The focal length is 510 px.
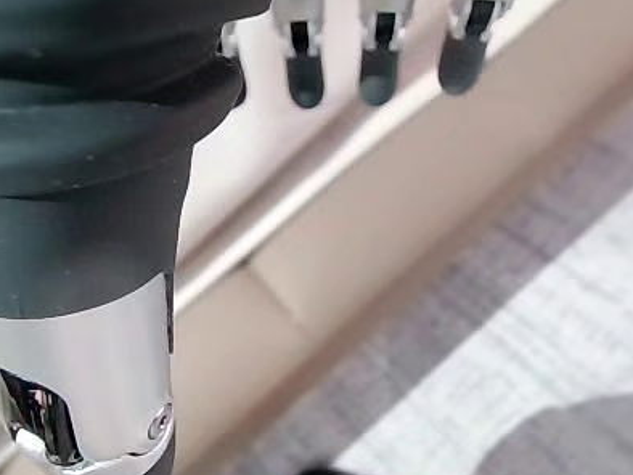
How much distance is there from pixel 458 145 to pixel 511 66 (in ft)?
0.221

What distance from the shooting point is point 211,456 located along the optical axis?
33.8 cm

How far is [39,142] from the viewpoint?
0.155ft

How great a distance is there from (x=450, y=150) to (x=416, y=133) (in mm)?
25

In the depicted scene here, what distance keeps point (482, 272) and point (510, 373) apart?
108 millimetres

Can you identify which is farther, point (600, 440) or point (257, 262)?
point (600, 440)

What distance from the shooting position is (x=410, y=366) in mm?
543

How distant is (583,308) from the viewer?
53.6cm

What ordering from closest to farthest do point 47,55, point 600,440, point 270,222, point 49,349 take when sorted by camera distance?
point 47,55 < point 49,349 < point 270,222 < point 600,440

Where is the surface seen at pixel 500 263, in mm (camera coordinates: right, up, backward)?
(203, -29, -566)

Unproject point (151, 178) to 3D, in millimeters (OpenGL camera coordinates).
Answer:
(-20, 7, -61)

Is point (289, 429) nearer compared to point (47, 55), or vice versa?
point (47, 55)

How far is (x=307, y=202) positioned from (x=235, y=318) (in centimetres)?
8.9

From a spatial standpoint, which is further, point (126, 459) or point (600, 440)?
point (600, 440)

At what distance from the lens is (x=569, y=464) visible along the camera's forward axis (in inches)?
19.08

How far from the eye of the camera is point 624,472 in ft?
1.557

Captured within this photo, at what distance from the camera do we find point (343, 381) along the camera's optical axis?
0.548 m

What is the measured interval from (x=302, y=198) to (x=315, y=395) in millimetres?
290

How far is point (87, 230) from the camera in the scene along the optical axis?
0.056 meters

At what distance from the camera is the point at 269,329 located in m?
0.331

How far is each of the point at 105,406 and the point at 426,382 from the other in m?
0.495

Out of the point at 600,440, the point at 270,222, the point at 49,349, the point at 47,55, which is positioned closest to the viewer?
the point at 47,55

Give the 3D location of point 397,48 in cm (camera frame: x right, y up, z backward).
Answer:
(2.6, 5.9, -15.9)
